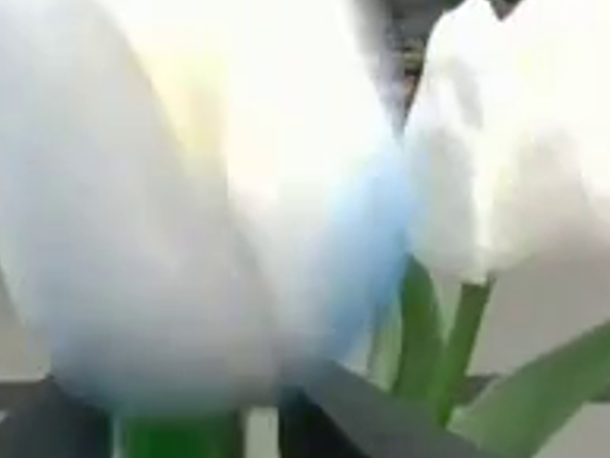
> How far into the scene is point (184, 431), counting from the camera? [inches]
3.6
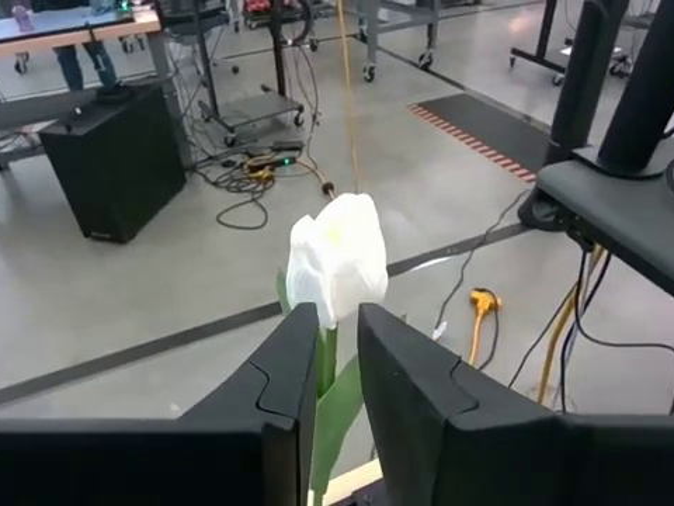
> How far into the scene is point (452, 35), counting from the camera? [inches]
180.8
